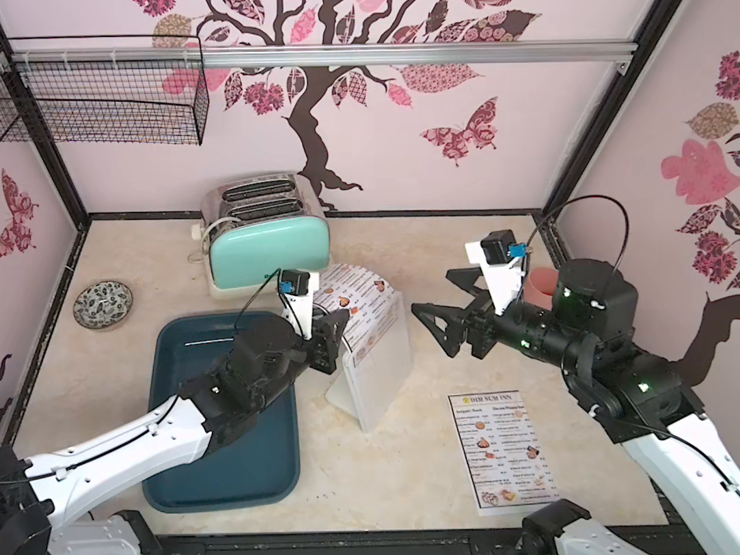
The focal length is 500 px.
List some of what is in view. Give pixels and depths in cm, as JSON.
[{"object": "aluminium rail back horizontal", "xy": [176, 48], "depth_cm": 94.1}, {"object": "black wire basket", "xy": [82, 91], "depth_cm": 97.1}]
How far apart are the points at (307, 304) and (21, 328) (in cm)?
60.2
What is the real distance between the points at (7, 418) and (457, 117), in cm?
111.1
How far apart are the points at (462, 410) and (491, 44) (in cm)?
69.8
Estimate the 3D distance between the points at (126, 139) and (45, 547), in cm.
66.1
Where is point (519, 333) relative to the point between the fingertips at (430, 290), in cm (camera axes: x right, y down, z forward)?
7.5, 4.2, -10.1
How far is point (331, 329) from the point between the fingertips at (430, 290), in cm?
14.4
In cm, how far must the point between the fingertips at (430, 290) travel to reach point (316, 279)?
15.2
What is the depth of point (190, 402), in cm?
56.5
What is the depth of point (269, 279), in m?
0.544
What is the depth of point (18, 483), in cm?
45.0
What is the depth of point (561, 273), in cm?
50.4
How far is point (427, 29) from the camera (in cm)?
93.6
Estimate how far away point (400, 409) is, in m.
0.924
